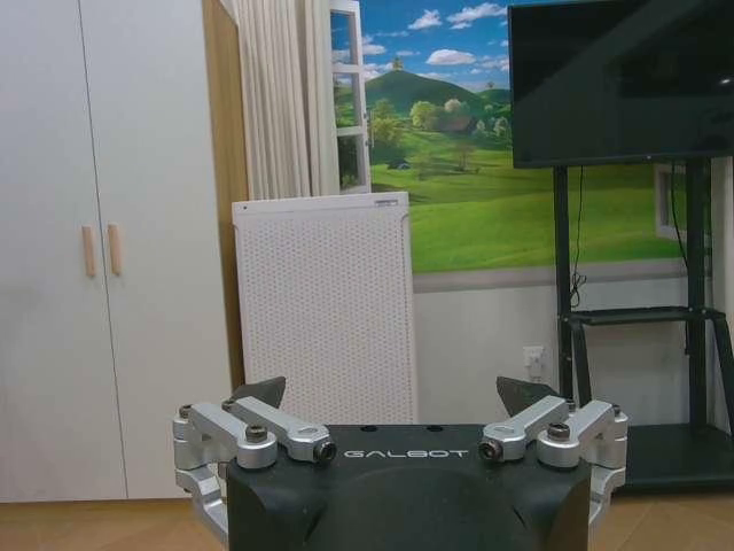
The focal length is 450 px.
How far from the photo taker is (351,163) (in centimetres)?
190.5

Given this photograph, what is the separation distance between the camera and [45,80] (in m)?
1.448

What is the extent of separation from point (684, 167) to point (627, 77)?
1.682 feet

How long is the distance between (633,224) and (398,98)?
3.626ft

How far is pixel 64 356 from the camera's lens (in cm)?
151.8

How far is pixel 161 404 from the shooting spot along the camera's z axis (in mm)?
1511

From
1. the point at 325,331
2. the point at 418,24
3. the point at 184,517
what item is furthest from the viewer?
the point at 418,24

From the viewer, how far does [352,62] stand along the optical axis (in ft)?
6.142

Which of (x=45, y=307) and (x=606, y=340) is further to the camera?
(x=606, y=340)

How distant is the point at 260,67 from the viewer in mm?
1752

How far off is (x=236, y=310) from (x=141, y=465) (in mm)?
623

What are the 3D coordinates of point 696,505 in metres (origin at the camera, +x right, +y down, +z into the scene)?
(1.064, 0.722, 1.464)

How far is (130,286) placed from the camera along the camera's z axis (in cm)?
148.9

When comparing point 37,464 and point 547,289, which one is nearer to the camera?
point 37,464

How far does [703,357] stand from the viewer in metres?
1.759

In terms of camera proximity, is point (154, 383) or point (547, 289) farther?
point (547, 289)

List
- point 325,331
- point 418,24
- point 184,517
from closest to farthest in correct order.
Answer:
point 325,331
point 184,517
point 418,24

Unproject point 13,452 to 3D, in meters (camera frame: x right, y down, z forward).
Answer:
(-1.235, 0.585, 1.553)

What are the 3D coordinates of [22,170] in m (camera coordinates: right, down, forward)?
(-1.146, -0.374, 1.474)

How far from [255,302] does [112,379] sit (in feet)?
1.879

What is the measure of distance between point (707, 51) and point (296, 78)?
1.471 m

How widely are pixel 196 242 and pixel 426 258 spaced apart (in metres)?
0.922

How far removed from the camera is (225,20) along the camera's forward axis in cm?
161.7
